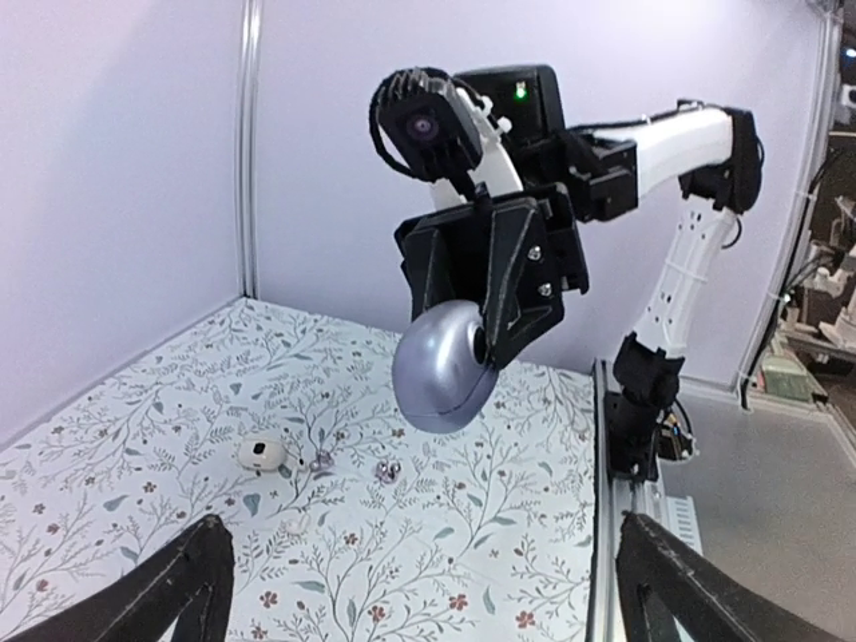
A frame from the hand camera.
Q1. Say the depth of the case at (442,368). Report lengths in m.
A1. ~0.157 m

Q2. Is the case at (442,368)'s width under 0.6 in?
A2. no

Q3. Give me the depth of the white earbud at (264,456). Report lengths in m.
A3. ~0.474 m

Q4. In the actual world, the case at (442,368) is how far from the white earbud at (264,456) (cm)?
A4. ~39.3 cm

